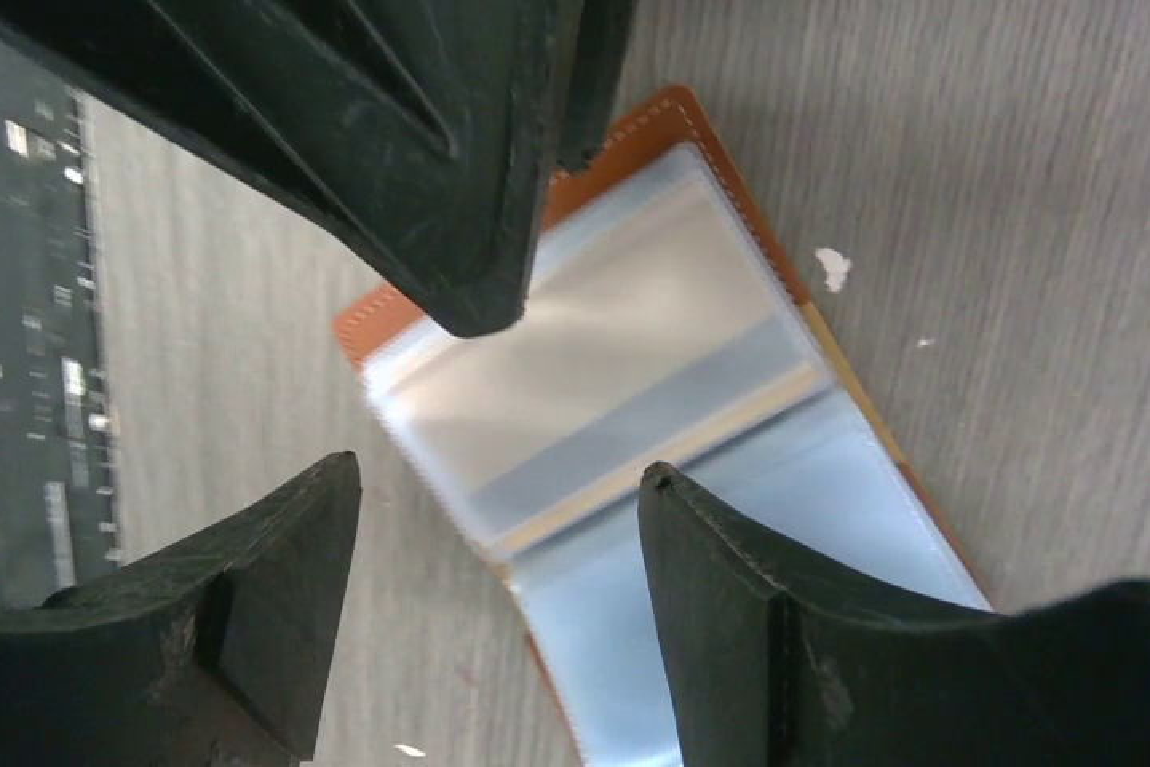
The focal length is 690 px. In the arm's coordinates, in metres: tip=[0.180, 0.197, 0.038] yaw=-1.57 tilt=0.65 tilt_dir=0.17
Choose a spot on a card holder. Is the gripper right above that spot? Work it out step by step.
Card holder: at (670, 360)
Spot straight below the gripper: (506, 448)
Error right in the image ≈ 0.037 m
Error up in the image ≈ 0.023 m
Image right, in the arm's axes = (cos(yaw), sin(yaw)) = (cos(-1.57), sin(-1.57)) = (0.001, -1.000)
Image up, in the arm's axes = (-sin(yaw), cos(yaw)) = (1.000, 0.001)
Move = error right · image right + error up · image up = 0.037 · (0.001, -1.000) + 0.023 · (1.000, 0.001) = (0.023, -0.037) m
New position = tip + move = (0.180, 0.197) + (0.023, -0.037) = (0.203, 0.160) m
Distance to move = √(0.023² + (-0.037)²) = 0.044 m
Lined up (within 0.02 m)? 0.044 ≥ 0.02, so no
